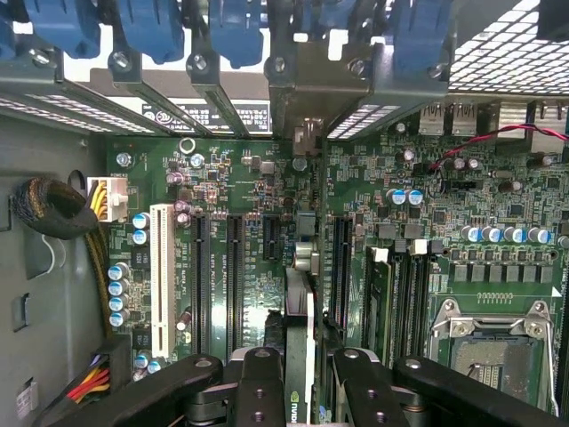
**Question:** Distance from pixel (244, 158) to the motherboard @ (498, 294) (inches)? Round it. Format: JSON
**Answer:** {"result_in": 7}

**Question:** How far into the scene is the motherboard @ (498, 294), counting from the camera (inches)? Round it. Format: JSON
**Answer:** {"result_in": 8}

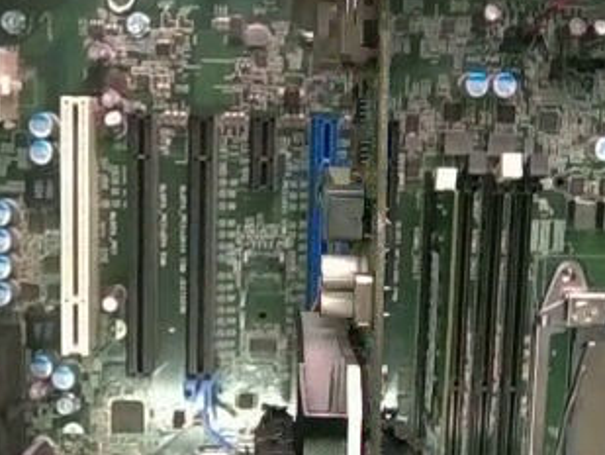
**Question:** Distance from pixel (572, 148) to pixel (308, 289) (inches)? Round it. Format: JSON
**Answer:** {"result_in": 4}

**Question:** How far into the scene is the motherboard @ (241, 210), counting from the camera (inches)? Round it. Format: JSON
**Answer:** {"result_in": 10}

